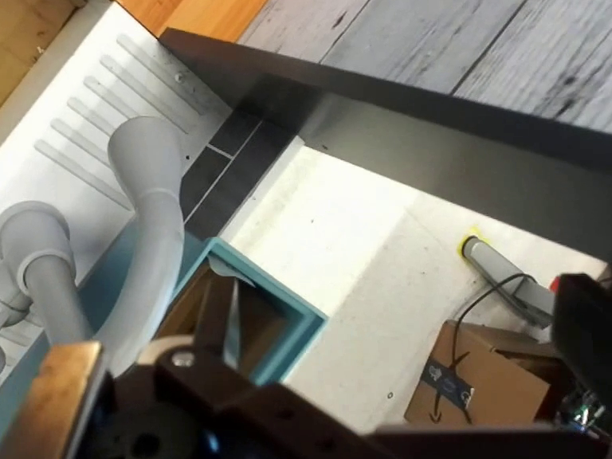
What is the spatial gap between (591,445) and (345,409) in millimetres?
1408

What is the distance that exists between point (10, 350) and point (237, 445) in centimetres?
39.3

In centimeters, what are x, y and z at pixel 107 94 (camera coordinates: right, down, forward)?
(-13.8, -9.4, 40.5)

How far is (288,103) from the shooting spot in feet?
1.042

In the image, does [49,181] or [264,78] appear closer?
[264,78]

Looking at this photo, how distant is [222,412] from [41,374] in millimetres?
37

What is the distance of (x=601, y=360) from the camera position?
0.139 m

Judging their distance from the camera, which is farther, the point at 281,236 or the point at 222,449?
the point at 281,236

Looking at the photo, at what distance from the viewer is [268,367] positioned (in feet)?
1.158

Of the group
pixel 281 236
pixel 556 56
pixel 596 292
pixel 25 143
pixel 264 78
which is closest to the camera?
pixel 596 292

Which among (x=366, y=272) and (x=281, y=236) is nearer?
(x=281, y=236)

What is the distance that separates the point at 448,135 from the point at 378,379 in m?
1.330

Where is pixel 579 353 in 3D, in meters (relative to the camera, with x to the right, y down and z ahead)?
(0.069, 0.031, 0.148)

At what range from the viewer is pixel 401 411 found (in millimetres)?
1540

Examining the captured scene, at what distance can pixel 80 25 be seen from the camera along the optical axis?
0.423m

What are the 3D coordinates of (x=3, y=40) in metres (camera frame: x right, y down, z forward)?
(-0.231, -0.145, 0.445)

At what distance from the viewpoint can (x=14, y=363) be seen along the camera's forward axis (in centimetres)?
42.9

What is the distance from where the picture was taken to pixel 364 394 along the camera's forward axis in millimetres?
1453

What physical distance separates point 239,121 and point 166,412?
1.129 ft

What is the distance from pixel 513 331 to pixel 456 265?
1.002 ft

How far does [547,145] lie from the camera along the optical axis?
168mm

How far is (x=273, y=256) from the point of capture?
3.805ft

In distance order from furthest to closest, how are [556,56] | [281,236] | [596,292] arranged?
1. [281,236]
2. [556,56]
3. [596,292]
